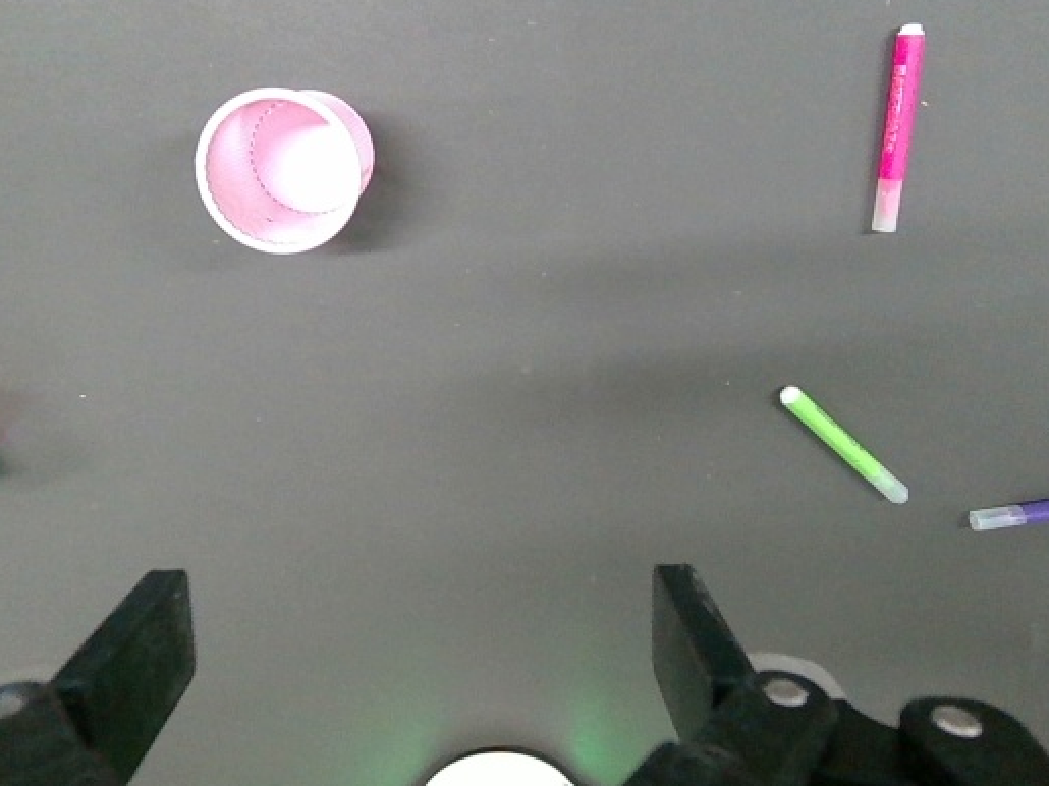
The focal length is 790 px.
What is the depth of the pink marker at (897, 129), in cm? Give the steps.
Actual span ≈ 13.4 cm
Edge pixels: (883, 232), (913, 24)
Span in pixels = √((913 - 883)² + (232 - 24)²) = 210 px
Depth = focal length × actual span / span in pixels = 790 × 13.4 / 210 = 50.4 cm
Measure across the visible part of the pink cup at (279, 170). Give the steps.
Actual span ≈ 9.3 cm
Edge pixels: (197, 163), (367, 179)
Span in pixels = √((367 - 197)² + (179 - 163)²) = 171 px
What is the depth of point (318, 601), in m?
0.629
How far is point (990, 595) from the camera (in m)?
0.634
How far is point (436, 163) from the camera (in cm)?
52.6
